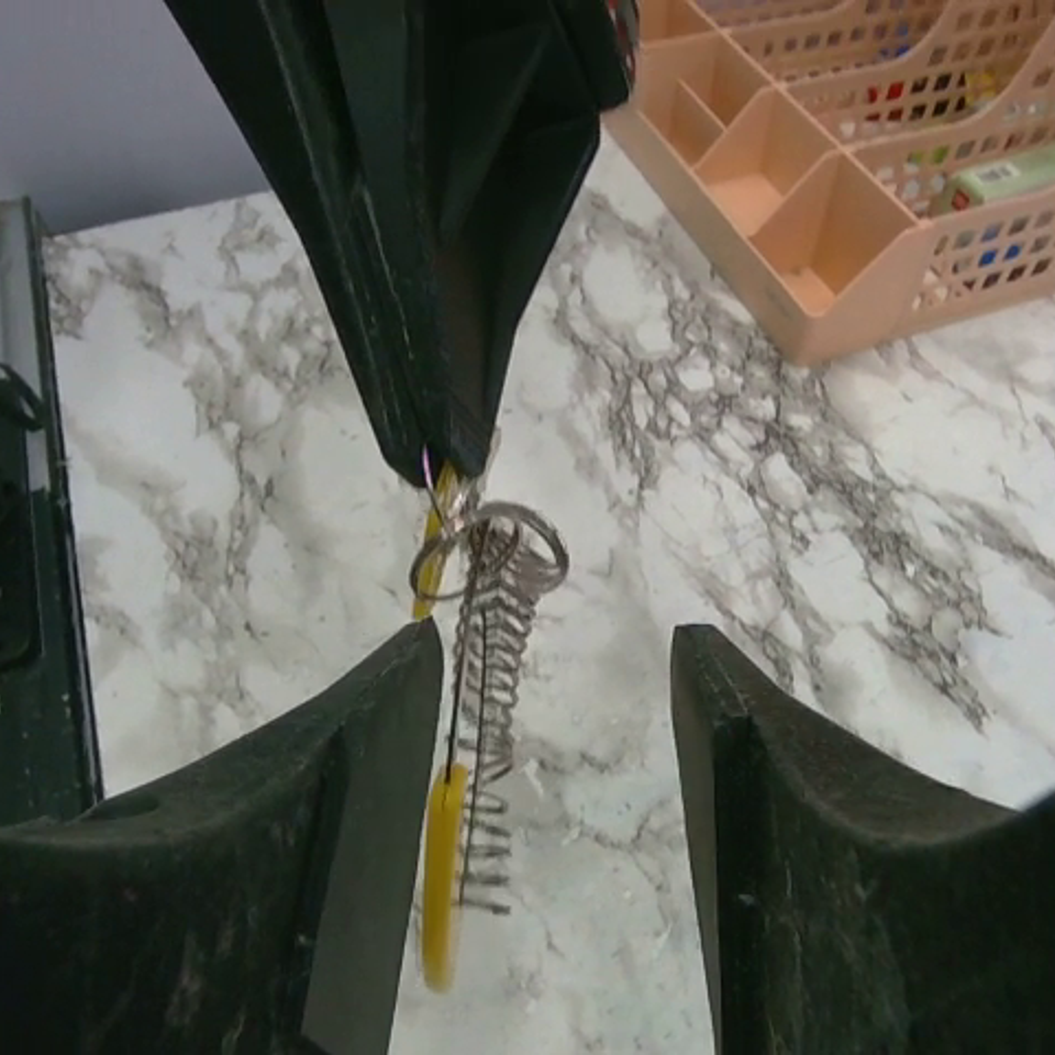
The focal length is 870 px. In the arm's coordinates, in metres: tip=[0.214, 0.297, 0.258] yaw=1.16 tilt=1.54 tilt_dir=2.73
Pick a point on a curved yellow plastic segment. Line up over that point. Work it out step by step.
Curved yellow plastic segment: pixel (447, 484)
Going straight down, the gripper lands at: (549, 951)
Error right in the picture ≈ -0.018 m
Error up in the picture ≈ 0.019 m
Picture right, in the arm's axes = (cos(yaw), sin(yaw)) = (cos(1.16), sin(1.16)) = (0.399, 0.917)
Picture up, in the arm's axes = (-sin(yaw), cos(yaw)) = (-0.917, 0.399)
Move = error right * picture right + error up * picture up = -0.018 * (0.399, 0.917) + 0.019 * (-0.917, 0.399) = (-0.025, -0.009) m
New position = tip + move = (0.214, 0.297) + (-0.025, -0.009) = (0.189, 0.288) m
Distance to move = sqrt((-0.025)^2 + (-0.009)^2) = 0.027 m
Lined up before moving (within 0.02 m)? 0.027 >= 0.02, so no
